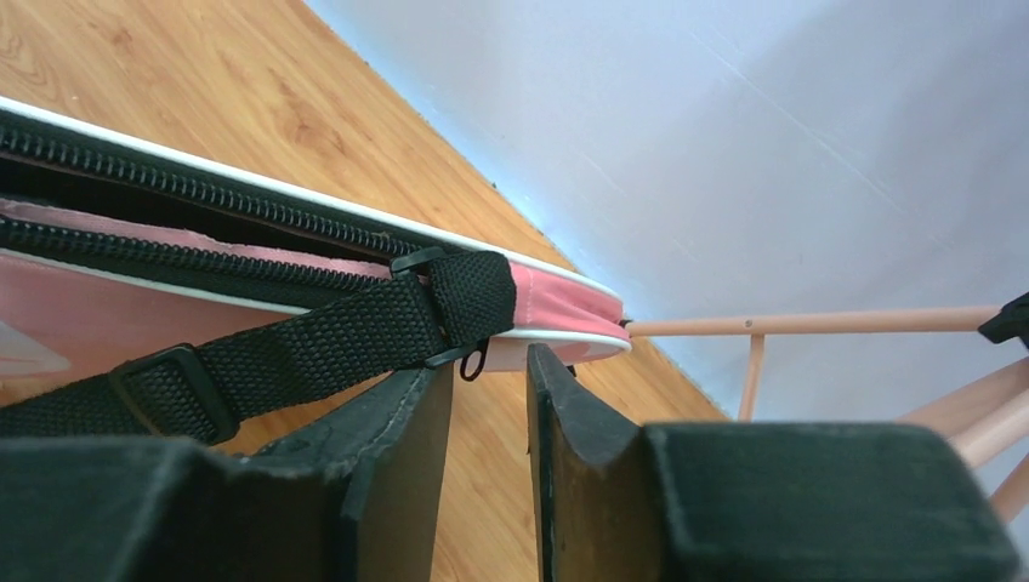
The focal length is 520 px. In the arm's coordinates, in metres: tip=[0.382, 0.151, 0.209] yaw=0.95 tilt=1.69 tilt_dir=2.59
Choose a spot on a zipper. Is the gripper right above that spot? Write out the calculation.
Zipper: at (44, 144)
Going straight down, the gripper lands at: (488, 350)
Offset right in the picture ~ -0.106 m
Offset up in the picture ~ -0.006 m (measured in the arm's xy plane; from this camera angle, the point appears above the landing spot)
Picture right, in the arm's axes = (cos(yaw), sin(yaw)) = (cos(0.95), sin(0.95)) = (0.582, 0.813)
Picture up, in the arm's axes = (-sin(yaw), cos(yaw)) = (-0.813, 0.582)
Move = offset right * picture right + offset up * picture up = -0.106 * (0.582, 0.813) + (-0.006) * (-0.813, 0.582) = (-0.057, -0.090) m
Goal = tip + move = (0.382, 0.151) + (-0.057, -0.090) = (0.325, 0.061) m
Length of the move = sqrt((-0.057)**2 + (-0.090)**2) = 0.107 m
Lined up (within 0.02 m)? 0.107 >= 0.02, so no
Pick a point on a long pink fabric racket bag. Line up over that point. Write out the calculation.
Long pink fabric racket bag: at (216, 294)
Going straight down, the gripper lands at: (488, 350)
Offset right in the picture ~ -0.070 m
Offset up in the picture ~ -0.007 m (measured in the arm's xy plane; from this camera angle, the point appears above the landing spot)
Picture right, in the arm's axes = (cos(yaw), sin(yaw)) = (cos(0.95), sin(0.95)) = (0.582, 0.813)
Picture up, in the arm's axes = (-sin(yaw), cos(yaw)) = (-0.813, 0.582)
Move = offset right * picture right + offset up * picture up = -0.070 * (0.582, 0.813) + (-0.007) * (-0.813, 0.582) = (-0.035, -0.061) m
Goal = tip + move = (0.382, 0.151) + (-0.035, -0.061) = (0.347, 0.090) m
Length of the move = sqrt((-0.035)**2 + (-0.061)**2) = 0.070 m
Lined up before moving (within 0.02 m)? 0.070 >= 0.02, so no
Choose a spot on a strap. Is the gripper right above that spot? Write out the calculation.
Strap: at (187, 391)
Going straight down, the gripper lands at: (488, 350)
Offset right in the picture ~ -0.067 m
Offset up in the picture ~ -0.030 m
Picture right, in the arm's axes = (cos(yaw), sin(yaw)) = (cos(0.95), sin(0.95)) = (0.582, 0.813)
Picture up, in the arm's axes = (-sin(yaw), cos(yaw)) = (-0.813, 0.582)
Move = offset right * picture right + offset up * picture up = -0.067 * (0.582, 0.813) + (-0.030) * (-0.813, 0.582) = (-0.015, -0.072) m
Goal = tip + move = (0.382, 0.151) + (-0.015, -0.072) = (0.367, 0.079) m
Length of the move = sqrt((-0.015)**2 + (-0.072)**2) = 0.074 m
Lined up (within 0.02 m)? 0.074 >= 0.02, so no
